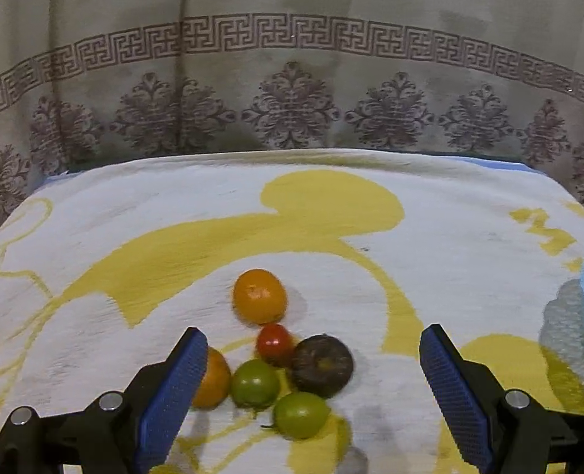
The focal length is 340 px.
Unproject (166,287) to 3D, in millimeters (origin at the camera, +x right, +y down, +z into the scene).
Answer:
(-100, 39, 259)

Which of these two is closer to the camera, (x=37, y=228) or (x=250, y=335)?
(x=250, y=335)

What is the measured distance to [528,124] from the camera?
0.475 m

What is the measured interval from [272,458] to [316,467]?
2.6 centimetres

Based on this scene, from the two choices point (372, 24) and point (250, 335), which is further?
point (372, 24)

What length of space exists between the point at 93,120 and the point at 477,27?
1.922 feet

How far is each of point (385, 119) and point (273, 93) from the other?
0.169 metres

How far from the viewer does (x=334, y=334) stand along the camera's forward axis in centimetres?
23.7

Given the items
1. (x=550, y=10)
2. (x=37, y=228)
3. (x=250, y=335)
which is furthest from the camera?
(x=550, y=10)

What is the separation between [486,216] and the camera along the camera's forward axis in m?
0.337

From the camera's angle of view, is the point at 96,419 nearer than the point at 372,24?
Yes

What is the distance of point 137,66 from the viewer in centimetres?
40.2

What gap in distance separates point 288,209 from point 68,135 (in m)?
0.382

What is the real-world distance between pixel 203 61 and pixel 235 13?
0.244ft

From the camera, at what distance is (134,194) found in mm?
358

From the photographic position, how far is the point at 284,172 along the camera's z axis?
412mm

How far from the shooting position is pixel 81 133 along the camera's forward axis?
44.2 centimetres

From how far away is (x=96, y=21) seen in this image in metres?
0.340

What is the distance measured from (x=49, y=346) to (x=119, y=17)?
15.90 inches

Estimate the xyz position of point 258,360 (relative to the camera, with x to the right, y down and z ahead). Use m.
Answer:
(-0.021, 0.075, 0.201)

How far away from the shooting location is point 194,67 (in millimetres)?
391

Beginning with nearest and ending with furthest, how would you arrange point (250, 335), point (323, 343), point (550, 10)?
point (323, 343), point (250, 335), point (550, 10)

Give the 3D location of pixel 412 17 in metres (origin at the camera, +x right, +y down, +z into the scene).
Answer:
(0.158, -0.300, 0.376)
